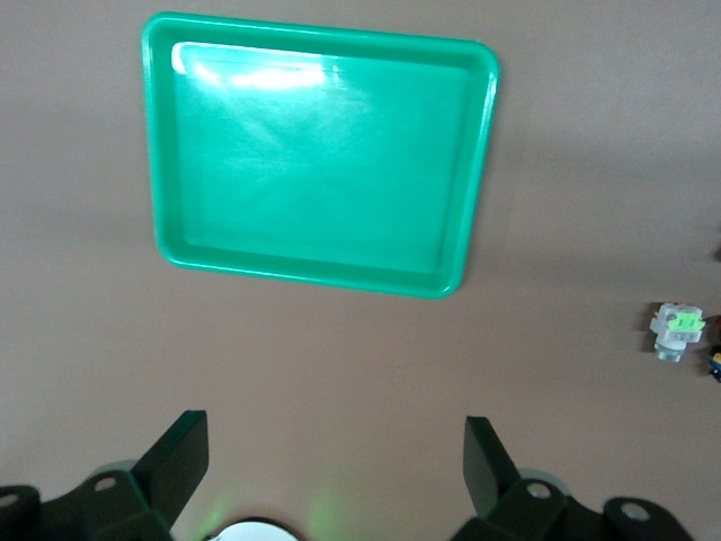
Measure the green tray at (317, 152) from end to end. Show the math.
True size ~ 33.5 cm
Edges: (149, 141), (480, 172)
Apparent size = sqrt((480 - 149)**2 + (172 - 141)**2) = 332 px
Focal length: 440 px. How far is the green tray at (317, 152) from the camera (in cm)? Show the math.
Distance from the camera = focal length * true size / apparent size = 440 * 33.5 / 332 = 44.4 cm
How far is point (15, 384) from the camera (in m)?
0.60
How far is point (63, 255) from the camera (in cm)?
52.0
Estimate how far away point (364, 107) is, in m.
0.43
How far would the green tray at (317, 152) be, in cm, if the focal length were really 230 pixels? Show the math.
Distance from the camera = focal length * true size / apparent size = 230 * 33.5 / 332 = 23.2 cm
